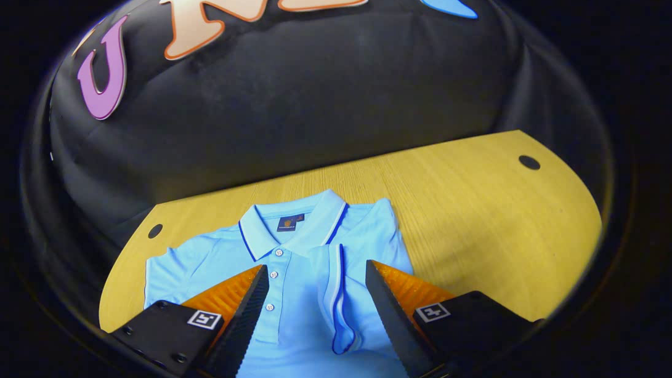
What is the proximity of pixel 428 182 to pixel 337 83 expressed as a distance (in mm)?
232

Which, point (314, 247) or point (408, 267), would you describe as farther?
point (314, 247)

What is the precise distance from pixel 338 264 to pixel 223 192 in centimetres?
34.0

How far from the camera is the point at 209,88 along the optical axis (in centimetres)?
23.9

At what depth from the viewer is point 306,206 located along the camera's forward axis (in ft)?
1.007

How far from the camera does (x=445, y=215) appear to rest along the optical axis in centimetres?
23.9

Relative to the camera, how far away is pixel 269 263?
23.1cm

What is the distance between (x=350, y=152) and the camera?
1.224ft

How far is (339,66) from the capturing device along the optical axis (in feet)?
0.826

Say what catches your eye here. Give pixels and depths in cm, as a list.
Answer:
- light blue polo shirt (289, 301): 18.2 cm
- folded sleeve (353, 301): 17.1 cm
- wooden table (474, 203): 23.8 cm

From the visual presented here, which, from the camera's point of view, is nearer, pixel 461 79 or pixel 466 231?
pixel 466 231

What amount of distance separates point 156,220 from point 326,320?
20.75 inches

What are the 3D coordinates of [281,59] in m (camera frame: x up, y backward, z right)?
(0.225, -0.231, -0.077)

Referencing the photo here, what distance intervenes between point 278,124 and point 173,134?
23.1 centimetres

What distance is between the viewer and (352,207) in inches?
11.50

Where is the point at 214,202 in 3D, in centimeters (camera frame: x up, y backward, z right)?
(-3.7, -37.8, -26.8)

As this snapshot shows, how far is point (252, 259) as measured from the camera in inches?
9.41

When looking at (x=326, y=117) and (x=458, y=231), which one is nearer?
(x=458, y=231)
